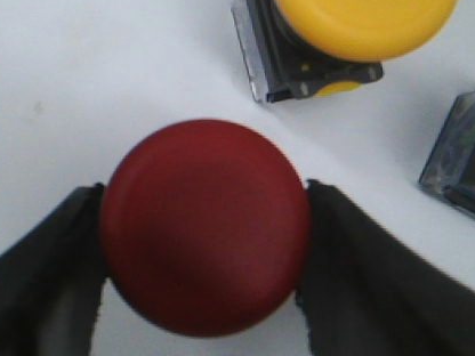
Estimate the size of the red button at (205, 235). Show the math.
True span ≈ 3.7 cm
Edge pixels: (205, 120), (205, 336)
Span in pixels = 336 − 120 = 216 px
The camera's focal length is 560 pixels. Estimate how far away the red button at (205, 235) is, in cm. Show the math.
Distance from the camera = focal length × true span ÷ span in pixels = 560 × 3.7 ÷ 216 = 9.6 cm
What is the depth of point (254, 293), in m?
0.097
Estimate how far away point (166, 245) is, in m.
0.097
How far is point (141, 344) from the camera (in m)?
0.165
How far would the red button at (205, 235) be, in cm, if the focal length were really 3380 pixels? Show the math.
Distance from the camera = focal length × true span ÷ span in pixels = 3380 × 3.7 ÷ 216 = 57.9 cm
